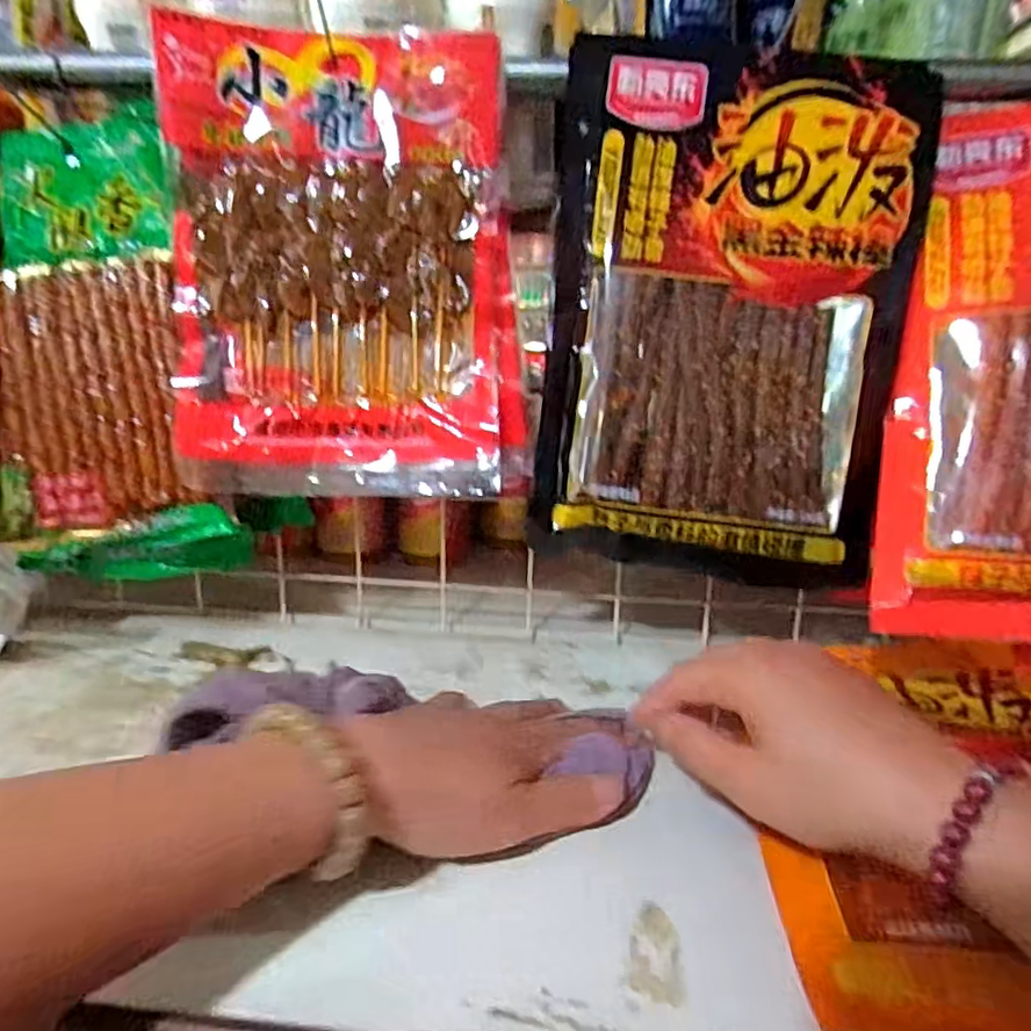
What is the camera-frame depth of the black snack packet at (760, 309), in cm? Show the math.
Edges: (788, 51), (733, 582)
Real span parallel to the image plane: about 29.2 cm
Apparent span = sqrt((788 - 733)^2 + (582 - 51)^2) = 534 px
Focal length: about 700 px
Distance from the camera = focal length * real span / apparent span = 700 * 29.2 / 534 = 38.3 cm
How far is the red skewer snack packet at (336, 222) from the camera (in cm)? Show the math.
Edges: (336, 33), (336, 494)
Real span parallel to the image plane: about 25.5 cm
Apparent span = 494 - 33 = 461 px
Distance from the camera = focal length * real span / apparent span = 700 * 25.5 / 461 = 38.7 cm
